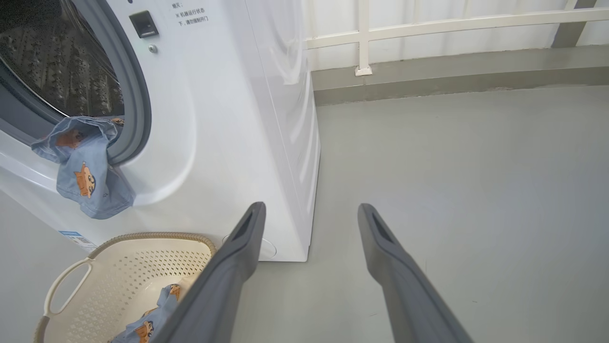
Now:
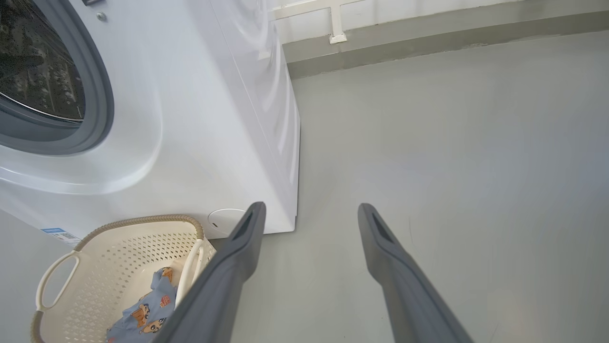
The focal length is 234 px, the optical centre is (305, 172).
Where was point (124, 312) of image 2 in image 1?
[128, 327]
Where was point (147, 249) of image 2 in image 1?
[158, 263]
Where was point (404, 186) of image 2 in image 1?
[423, 227]
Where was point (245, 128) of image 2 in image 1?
[275, 160]
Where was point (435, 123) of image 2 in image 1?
[457, 163]
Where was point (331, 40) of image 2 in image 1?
[356, 72]
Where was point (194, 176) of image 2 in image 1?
[217, 198]
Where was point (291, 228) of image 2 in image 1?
[303, 259]
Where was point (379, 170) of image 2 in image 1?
[398, 207]
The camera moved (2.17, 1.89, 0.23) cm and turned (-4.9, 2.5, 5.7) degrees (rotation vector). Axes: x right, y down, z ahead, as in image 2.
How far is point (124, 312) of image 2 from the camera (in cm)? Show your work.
Match in image 1: (128, 327)
Lens distortion: too large to triangulate
Depth ≈ 41.9 cm
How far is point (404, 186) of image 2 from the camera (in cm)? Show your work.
Match in image 1: (423, 227)
Lens distortion: small
Without the rotation = (423, 227) rotated by (4.9, -2.5, -5.7) degrees = (413, 194)
Shift in x = 413 - 404 = 9 px, too small to triangulate
Depth ≈ 53.8 cm
